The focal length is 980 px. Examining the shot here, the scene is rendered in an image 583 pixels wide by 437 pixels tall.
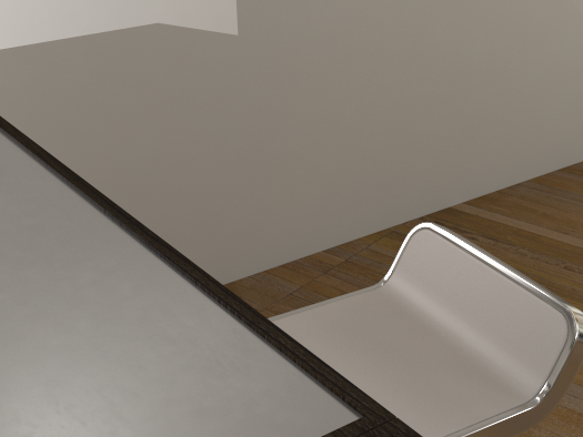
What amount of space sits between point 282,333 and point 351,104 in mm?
2472

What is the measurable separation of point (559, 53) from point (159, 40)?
5.68 feet

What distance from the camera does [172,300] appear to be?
87 centimetres

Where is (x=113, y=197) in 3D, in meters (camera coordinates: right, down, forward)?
(-0.51, -0.06, 2.84)

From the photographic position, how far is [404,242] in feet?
5.47

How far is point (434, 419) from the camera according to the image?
1.34m

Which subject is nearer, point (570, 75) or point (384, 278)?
point (384, 278)

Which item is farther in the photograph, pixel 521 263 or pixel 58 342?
pixel 521 263

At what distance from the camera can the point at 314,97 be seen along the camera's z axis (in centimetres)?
313

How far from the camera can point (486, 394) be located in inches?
54.7

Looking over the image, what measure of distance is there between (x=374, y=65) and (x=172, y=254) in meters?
2.38

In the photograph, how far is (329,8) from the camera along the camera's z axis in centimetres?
304

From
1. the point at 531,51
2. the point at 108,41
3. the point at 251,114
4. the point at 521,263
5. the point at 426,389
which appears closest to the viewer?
the point at 426,389

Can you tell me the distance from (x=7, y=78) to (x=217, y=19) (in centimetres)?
63

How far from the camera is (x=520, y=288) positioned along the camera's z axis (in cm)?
145

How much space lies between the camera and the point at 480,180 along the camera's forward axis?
12.3ft

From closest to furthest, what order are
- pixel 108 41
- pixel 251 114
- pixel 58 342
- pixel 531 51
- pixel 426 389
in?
1. pixel 58 342
2. pixel 426 389
3. pixel 108 41
4. pixel 251 114
5. pixel 531 51

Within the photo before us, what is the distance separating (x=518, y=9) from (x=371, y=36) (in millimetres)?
685

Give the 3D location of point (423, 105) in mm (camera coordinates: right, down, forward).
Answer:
(463, -395, 3426)

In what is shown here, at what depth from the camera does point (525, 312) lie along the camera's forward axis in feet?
4.70

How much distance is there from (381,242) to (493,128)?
661mm

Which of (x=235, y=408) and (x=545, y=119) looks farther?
(x=545, y=119)

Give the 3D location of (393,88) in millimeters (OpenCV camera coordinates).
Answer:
(346, -441, 3314)
